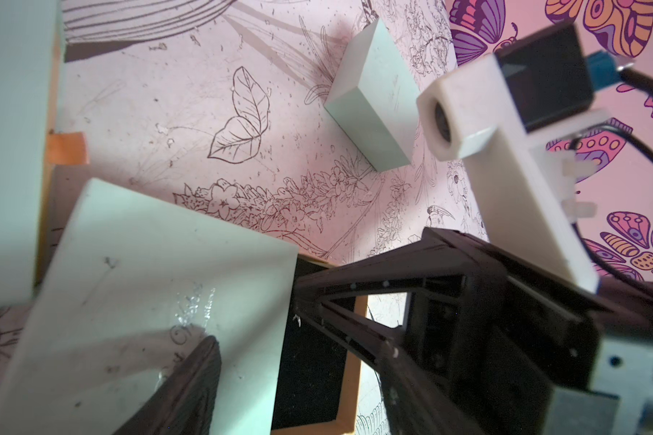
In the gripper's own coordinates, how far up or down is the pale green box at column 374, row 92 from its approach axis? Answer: You'd move 0.081m up.
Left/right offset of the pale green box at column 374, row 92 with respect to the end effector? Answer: My estimate is 0.061m to the right.
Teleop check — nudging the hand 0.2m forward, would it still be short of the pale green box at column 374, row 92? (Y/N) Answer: N
